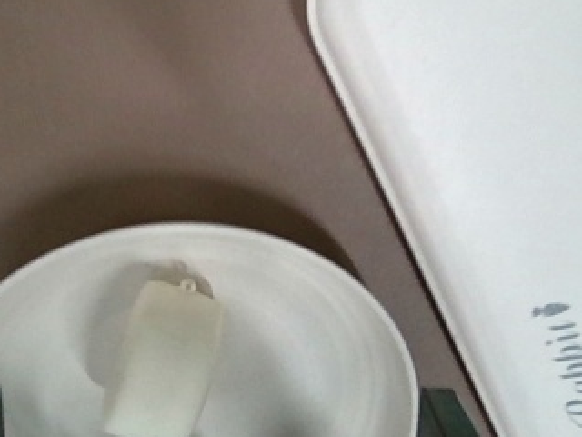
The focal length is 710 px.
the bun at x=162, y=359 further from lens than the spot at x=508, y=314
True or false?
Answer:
false
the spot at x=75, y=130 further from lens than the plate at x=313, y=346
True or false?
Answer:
false
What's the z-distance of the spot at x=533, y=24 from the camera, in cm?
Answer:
25.6 cm
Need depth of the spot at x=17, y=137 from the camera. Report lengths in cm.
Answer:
25.0 cm
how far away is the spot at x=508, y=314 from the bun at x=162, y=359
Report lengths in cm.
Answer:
14.9 cm
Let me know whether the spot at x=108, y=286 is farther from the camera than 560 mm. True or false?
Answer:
false
